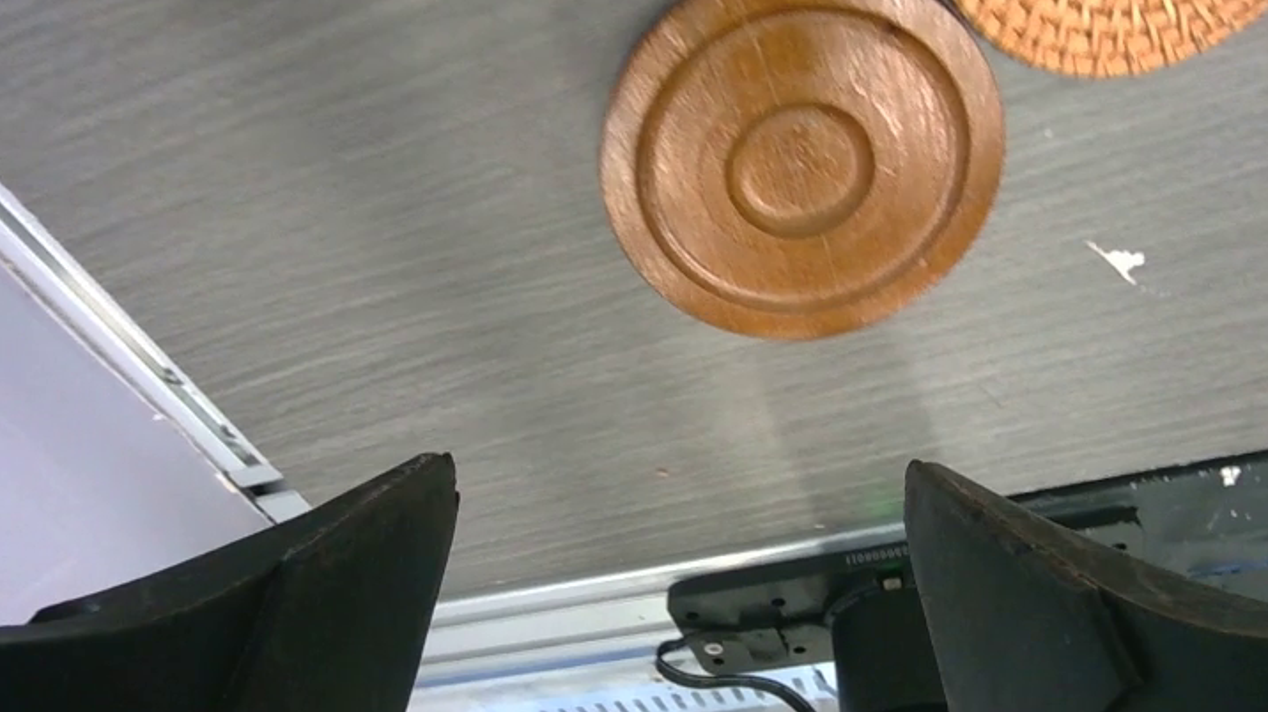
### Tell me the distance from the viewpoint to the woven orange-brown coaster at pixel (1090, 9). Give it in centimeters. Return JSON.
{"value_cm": 18.4}

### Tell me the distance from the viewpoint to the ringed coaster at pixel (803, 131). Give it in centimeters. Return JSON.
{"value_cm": 20.6}

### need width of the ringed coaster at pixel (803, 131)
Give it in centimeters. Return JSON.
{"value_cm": 10.8}

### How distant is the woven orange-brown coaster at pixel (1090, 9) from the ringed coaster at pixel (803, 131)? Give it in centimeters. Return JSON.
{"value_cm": 7.4}

